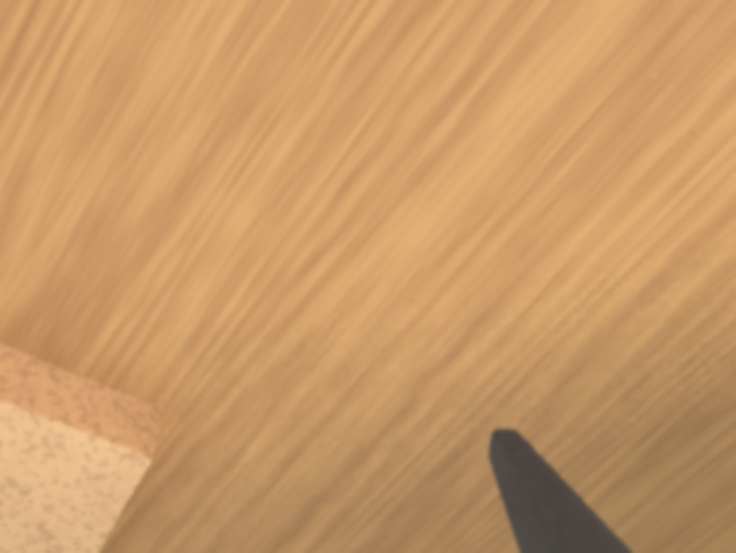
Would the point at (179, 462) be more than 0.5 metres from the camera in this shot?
no
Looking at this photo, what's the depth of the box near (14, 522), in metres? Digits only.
0.239
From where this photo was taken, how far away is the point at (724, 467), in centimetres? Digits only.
30.3
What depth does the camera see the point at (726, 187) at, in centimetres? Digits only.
24.5
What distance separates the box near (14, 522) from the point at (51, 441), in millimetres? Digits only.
42
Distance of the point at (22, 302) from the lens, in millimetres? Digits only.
232
